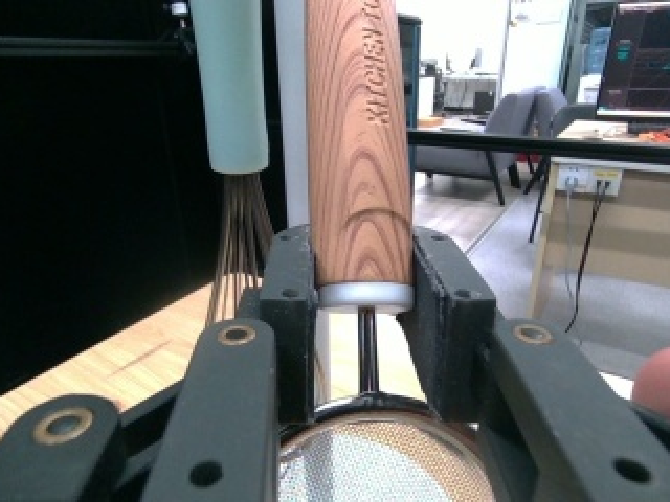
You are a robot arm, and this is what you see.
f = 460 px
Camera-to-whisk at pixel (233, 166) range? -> 0.16 m
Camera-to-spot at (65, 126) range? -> 1.12 m
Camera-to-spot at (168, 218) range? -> 1.43 m
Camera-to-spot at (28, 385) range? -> 0.51 m
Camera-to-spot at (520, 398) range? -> 0.06 m
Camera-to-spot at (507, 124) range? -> 2.98 m
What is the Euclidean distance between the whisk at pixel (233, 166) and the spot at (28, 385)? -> 0.50 m
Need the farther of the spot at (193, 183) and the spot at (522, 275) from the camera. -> the spot at (522, 275)
